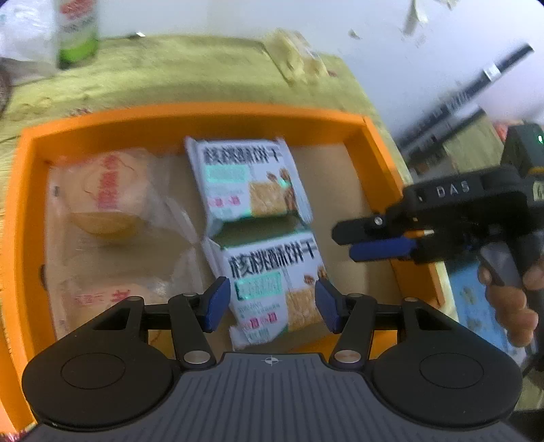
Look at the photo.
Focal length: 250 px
Input: In terms of distance to the camera, which is greater: point 436,174 or the yellowish snack wrapper at 299,57?
Output: Point 436,174
Input: Could you check which is nearer to the camera, the orange tray at 377,153 or point 405,49?
Output: The orange tray at 377,153
Input: Give me the depth of point 229,48. Roughly is fine.
Output: Approximately 332 millimeters
Input: Find the real distance, not the image one, between the orange tray at 377,153 and the yellowish snack wrapper at 299,57. Roughly is fine.
Output: Approximately 179 millimeters
Input: From the camera, how far is point 443,144? Roughly is fine.
Output: Approximately 668 millimeters
Input: Say the depth of point 256,42. Roughly is fine.
Output: Approximately 364 millimeters
Input: From this vantage point, how far off is point 129,193? Roughly is fine.
Output: Approximately 163 millimeters
